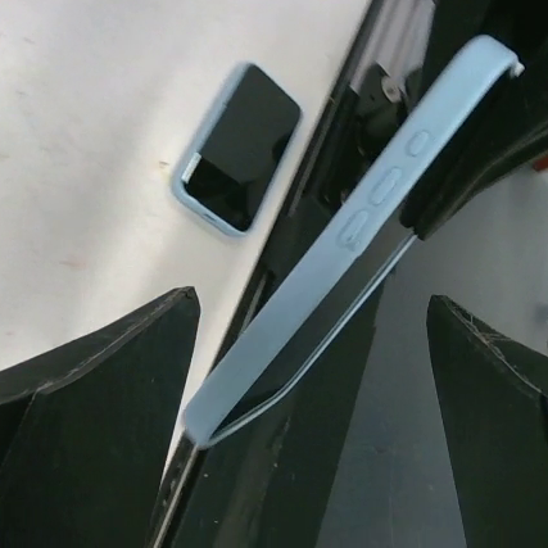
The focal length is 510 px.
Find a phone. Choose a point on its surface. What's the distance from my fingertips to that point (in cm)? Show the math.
Where the fingertips would meet: at (310, 303), depth: about 14.9 cm
Phone: at (225, 172), depth: about 40.8 cm
Ahead = object depth - fingertip depth = 40.8 - 14.9 = 25.9 cm
Right of the fingertips: about -7.7 cm
Down from the fingertips: about -7.6 cm
Distance = sqrt(ahead^2 + right^2 + down^2) = sqrt(25.9^2 + (-7.7)^2 + (-7.6)^2) = 28.1 cm
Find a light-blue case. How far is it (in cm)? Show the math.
Location: (481, 60)
Opposite edges: (202, 448), (510, 50)
Span in the image = sqrt((510 - 202)^2 + (448 - 50)^2) = 503 px
Physical span: about 13.9 cm
Distance from the camera = focal length * physical span / span in the image = 510 * 13.9 / 503 = 14.1 cm
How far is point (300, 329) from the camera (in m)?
0.140
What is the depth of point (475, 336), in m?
0.106
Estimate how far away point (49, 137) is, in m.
0.330
